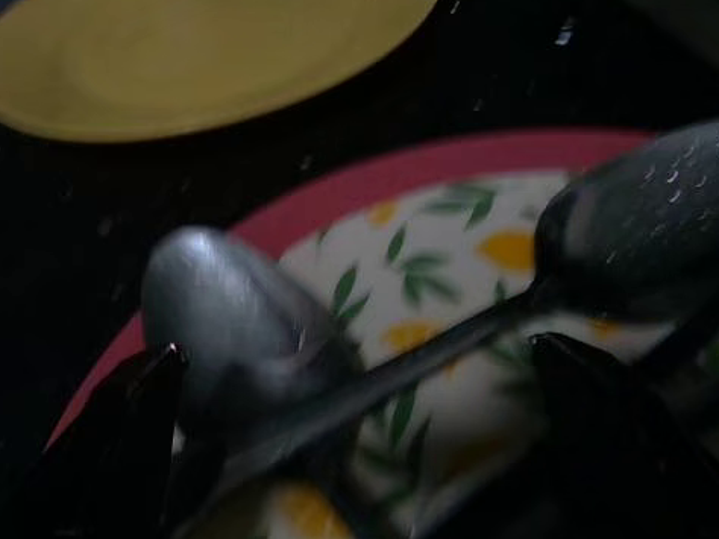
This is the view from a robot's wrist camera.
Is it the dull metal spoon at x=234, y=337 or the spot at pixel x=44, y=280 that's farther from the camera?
spot at pixel x=44, y=280
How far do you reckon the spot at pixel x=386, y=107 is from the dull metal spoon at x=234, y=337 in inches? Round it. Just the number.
5
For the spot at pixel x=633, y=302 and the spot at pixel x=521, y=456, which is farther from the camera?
spot at pixel x=633, y=302
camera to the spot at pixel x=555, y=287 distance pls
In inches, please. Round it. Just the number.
6
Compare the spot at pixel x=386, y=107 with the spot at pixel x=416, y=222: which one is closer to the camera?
spot at pixel x=416, y=222
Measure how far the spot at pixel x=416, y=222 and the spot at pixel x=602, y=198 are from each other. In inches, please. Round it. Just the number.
2
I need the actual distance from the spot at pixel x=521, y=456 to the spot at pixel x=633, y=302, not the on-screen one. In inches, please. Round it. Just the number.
2
